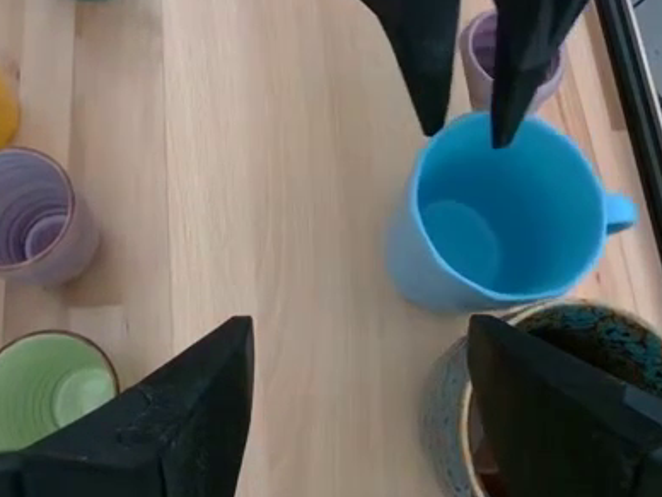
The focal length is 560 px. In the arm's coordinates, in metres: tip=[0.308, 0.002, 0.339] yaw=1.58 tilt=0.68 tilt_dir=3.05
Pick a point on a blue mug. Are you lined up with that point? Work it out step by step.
Blue mug: pixel (490, 236)
Where the gripper would land if it went straight down: (305, 394)
Offset right in the image: about 0.108 m
Offset up in the image: about 0.090 m
Image right, in the arm's axes = (cos(yaw), sin(yaw)) = (cos(1.58), sin(1.58)) = (-0.009, 1.000)
Image up, in the arm's axes = (-sin(yaw), cos(yaw)) = (-1.000, -0.009)
Move = offset right * image right + offset up * image up = 0.108 * (-0.009, 1.000) + 0.090 * (-1.000, -0.009) = (-0.091, 0.107) m
New position = tip + move = (0.308, 0.002) + (-0.091, 0.107) = (0.217, 0.109) m
Length of the move = sqrt((-0.091)^2 + 0.107^2) = 0.140 m
Lined up (within 0.02 m)? 0.140 >= 0.02, so no
